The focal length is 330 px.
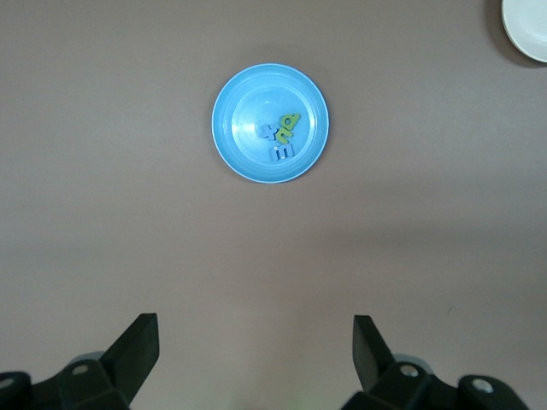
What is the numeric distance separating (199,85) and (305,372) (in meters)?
0.587

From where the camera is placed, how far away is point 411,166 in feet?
1.950

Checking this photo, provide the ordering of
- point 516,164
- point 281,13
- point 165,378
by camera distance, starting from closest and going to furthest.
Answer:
point 281,13, point 516,164, point 165,378

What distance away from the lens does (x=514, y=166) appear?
0.591 meters

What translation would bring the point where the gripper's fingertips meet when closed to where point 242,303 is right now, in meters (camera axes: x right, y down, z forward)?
(-0.056, 0.122, 0.479)

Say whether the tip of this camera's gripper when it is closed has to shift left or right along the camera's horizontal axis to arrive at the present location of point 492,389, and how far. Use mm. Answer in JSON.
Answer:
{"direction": "right", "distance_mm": 71}

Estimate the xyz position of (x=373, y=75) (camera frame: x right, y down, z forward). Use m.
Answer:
(0.168, -0.230, 0.568)

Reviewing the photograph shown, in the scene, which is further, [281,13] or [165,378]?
[165,378]

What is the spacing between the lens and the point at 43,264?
0.635 metres

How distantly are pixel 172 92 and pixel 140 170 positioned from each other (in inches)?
5.93

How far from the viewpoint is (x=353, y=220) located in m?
0.612

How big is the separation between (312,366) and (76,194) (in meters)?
0.564

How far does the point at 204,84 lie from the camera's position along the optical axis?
22.66 inches

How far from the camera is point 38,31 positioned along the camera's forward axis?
22.31 inches

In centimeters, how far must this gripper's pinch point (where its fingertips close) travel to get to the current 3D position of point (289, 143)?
45.6

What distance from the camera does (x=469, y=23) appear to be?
0.552m

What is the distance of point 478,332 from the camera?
64.6cm

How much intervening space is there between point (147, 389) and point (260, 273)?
346mm

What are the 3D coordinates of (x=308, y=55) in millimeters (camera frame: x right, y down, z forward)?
(56, -263, 564)

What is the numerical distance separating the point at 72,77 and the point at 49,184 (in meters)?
0.198

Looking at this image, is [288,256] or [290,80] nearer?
[290,80]

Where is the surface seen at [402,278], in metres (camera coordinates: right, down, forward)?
(0.242, 0.134, 0.630)

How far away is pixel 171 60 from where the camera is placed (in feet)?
1.869

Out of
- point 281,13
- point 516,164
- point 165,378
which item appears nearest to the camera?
point 281,13

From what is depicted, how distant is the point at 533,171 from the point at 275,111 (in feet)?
1.565

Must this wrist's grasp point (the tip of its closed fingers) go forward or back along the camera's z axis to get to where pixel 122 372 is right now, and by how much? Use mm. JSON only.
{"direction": "back", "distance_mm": 46}
